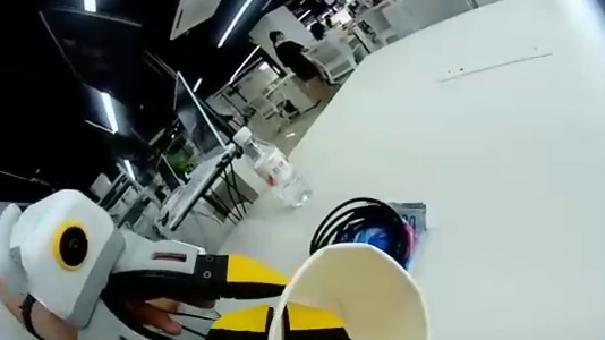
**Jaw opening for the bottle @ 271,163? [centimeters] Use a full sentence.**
In reality, the bottle @ 271,163 is 5.3 centimeters wide.

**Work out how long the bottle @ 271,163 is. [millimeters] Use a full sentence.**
Lengthwise, the bottle @ 271,163 comes in at around 174 millimeters.

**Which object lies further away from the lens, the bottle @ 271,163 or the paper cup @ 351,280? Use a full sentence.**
Out of the bottle @ 271,163 and the paper cup @ 351,280, the one further from the camera is the bottle.

